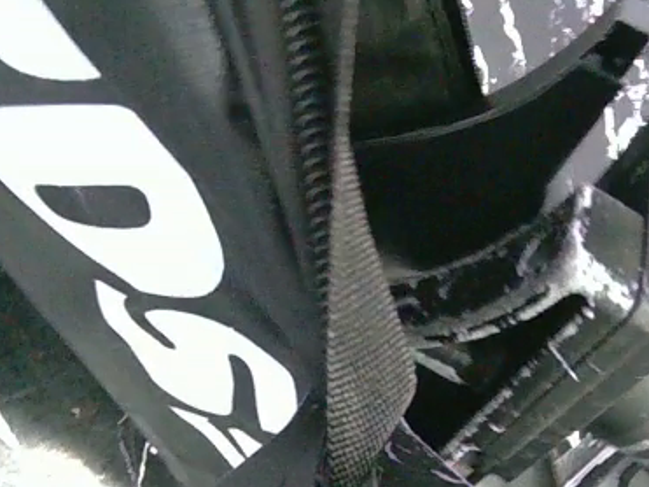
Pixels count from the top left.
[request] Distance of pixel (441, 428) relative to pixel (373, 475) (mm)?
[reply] 62
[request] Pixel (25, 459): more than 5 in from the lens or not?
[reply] yes
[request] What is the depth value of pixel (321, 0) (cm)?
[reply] 9.4
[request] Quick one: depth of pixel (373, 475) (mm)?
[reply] 86
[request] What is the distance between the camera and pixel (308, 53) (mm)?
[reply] 96
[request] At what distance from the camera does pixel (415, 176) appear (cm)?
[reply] 18.3
